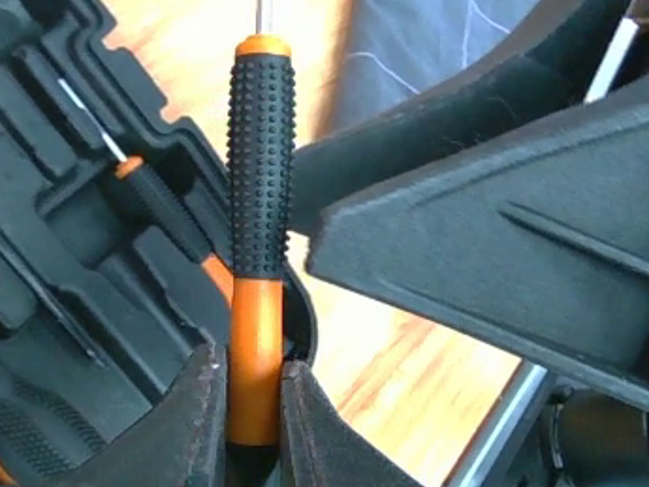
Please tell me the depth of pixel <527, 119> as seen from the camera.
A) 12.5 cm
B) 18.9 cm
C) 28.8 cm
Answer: B
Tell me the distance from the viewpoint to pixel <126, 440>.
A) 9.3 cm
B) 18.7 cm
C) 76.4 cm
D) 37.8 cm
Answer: A
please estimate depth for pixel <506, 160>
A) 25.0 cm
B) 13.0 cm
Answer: B
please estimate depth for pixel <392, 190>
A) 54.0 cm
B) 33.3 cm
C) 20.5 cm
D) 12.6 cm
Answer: D
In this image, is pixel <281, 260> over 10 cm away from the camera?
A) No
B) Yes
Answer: B
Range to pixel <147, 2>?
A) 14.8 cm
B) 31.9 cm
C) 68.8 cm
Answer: B
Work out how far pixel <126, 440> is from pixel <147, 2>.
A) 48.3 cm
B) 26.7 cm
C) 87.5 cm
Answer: B
